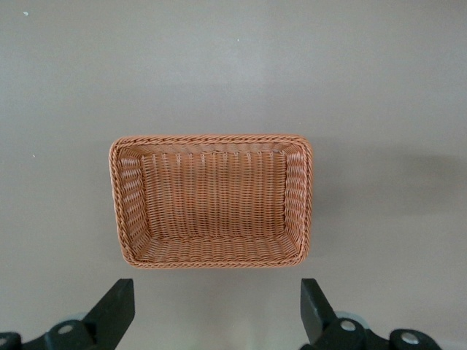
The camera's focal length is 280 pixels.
Could you estimate how far the brown basket at pixel [211, 200] is from the camera? Use a full sentence.
Looking through the camera, the brown basket at pixel [211, 200] is about 54.9cm away.
To center the gripper on the brown basket at pixel [211, 200], go left or right? Use a full sentence.
In the photo, the brown basket at pixel [211, 200] is found to the left of the gripper.
